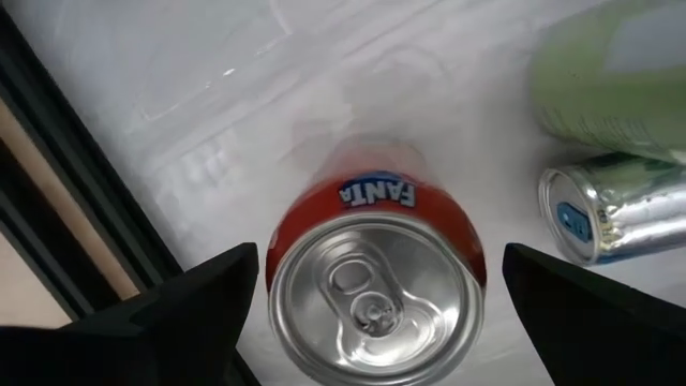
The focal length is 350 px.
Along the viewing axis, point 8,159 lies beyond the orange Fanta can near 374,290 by 0.110 m.
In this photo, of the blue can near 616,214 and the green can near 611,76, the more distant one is the blue can.
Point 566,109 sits 0.148 m from the camera.
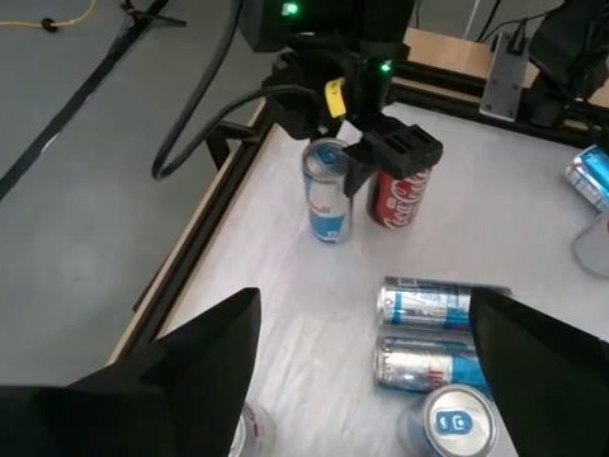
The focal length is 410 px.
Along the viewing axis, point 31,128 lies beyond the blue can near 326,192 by 1.442 m.
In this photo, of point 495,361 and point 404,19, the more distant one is point 404,19.
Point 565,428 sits 0.066 m from the camera.
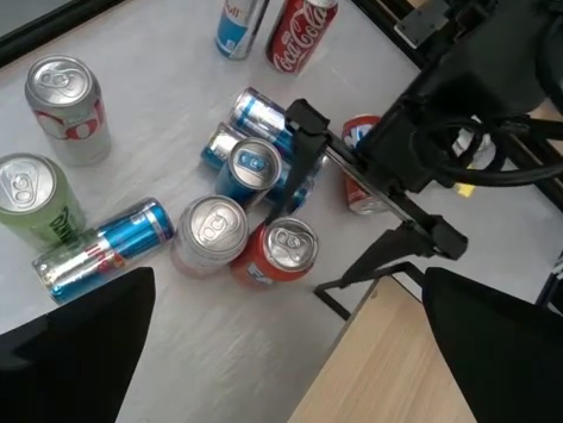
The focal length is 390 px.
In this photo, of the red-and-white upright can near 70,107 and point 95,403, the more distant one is the red-and-white upright can near 70,107.
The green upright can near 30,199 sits 0.293 m from the camera.
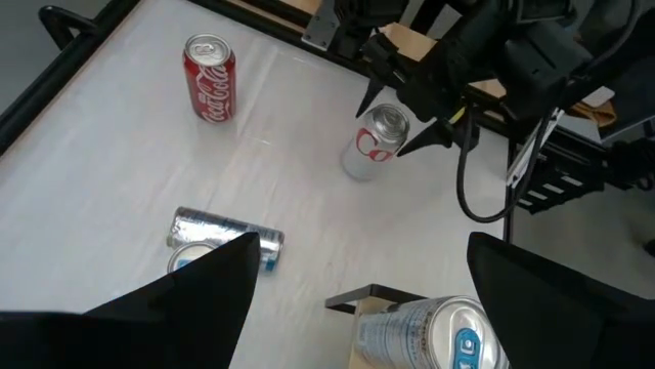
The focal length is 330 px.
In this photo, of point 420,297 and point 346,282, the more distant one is point 346,282.
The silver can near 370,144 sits 0.449 m from the camera.
